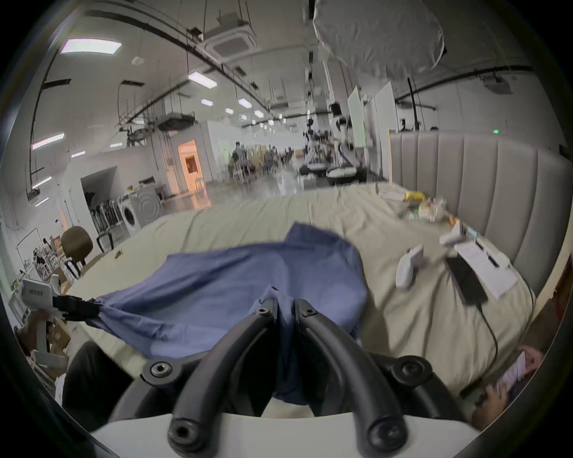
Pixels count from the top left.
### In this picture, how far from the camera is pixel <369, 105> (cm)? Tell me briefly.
Pixel <369, 105> appears at a camera distance of 280.9cm.

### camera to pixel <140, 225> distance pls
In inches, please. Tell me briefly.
Pixel <140, 225> is at a depth of 80.1in.

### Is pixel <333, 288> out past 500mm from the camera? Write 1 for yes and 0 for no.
0

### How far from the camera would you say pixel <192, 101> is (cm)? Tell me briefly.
The z-distance from the camera to pixel <192, 101> is 541.1cm.

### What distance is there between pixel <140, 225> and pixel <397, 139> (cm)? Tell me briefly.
The direct distance between pixel <140, 225> and pixel <397, 139> works out to 329.8cm.

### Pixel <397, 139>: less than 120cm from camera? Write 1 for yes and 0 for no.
1

